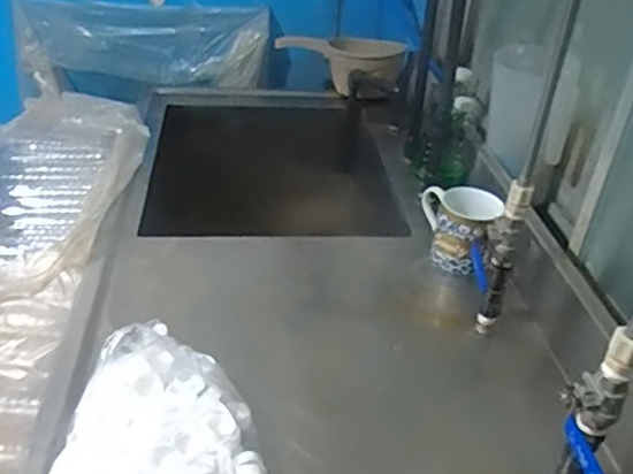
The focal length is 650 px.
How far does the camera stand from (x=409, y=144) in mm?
1204

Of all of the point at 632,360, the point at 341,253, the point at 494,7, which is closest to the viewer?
the point at 632,360

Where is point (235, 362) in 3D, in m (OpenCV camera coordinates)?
(-0.111, 0.172, 0.895)

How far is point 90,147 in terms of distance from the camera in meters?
1.152

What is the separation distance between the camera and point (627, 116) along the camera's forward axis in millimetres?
800

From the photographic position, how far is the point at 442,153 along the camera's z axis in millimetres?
1067

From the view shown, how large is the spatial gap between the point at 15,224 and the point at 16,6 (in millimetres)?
601

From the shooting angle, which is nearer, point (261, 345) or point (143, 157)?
point (261, 345)

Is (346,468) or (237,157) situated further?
(237,157)

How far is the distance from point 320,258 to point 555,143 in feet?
1.258

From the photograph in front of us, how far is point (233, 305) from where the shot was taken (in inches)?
36.62

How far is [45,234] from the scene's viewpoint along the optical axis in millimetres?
1110

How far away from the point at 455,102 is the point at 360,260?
0.962 feet

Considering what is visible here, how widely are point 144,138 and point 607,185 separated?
0.728 meters

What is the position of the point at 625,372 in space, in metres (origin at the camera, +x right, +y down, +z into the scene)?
(0.259, 0.113, 0.548)

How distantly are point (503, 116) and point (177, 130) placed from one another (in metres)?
0.660

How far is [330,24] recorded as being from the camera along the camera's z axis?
5.086ft

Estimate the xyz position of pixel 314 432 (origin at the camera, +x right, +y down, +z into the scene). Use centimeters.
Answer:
(-0.2, 21.0, 70.4)

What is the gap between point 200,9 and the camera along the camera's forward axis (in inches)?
59.51

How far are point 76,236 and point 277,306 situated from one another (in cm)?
30.5

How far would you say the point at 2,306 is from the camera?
0.923 metres

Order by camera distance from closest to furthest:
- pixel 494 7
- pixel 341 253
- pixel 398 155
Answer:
pixel 341 253 < pixel 398 155 < pixel 494 7

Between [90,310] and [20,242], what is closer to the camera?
[90,310]
